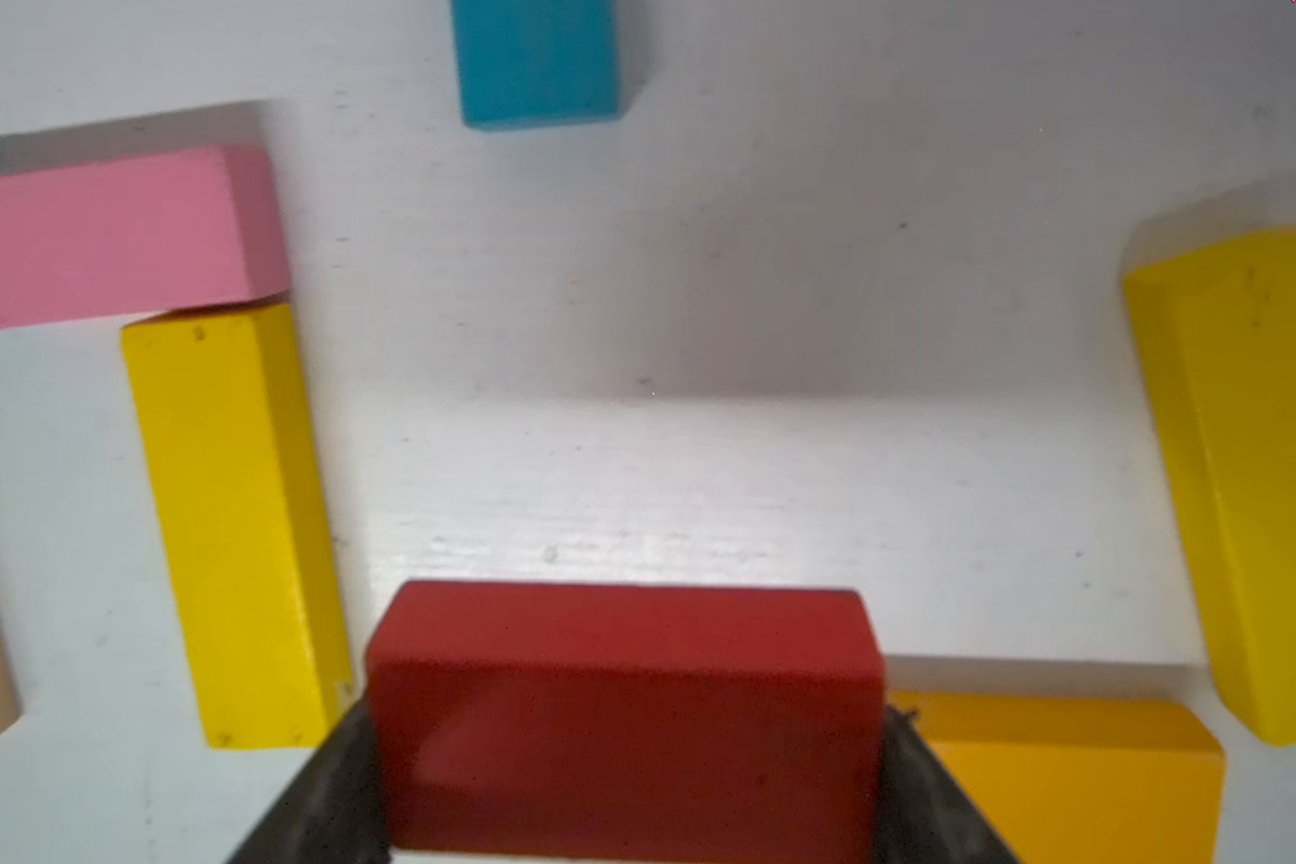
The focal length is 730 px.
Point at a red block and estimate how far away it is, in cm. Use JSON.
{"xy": [644, 725], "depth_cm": 8.0}
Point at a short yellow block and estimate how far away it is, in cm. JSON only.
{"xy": [212, 365], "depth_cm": 14.3}
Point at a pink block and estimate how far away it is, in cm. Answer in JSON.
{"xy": [147, 234], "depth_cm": 13.9}
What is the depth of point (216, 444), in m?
0.146
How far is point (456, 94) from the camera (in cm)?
14.3
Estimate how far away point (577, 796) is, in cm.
8.2
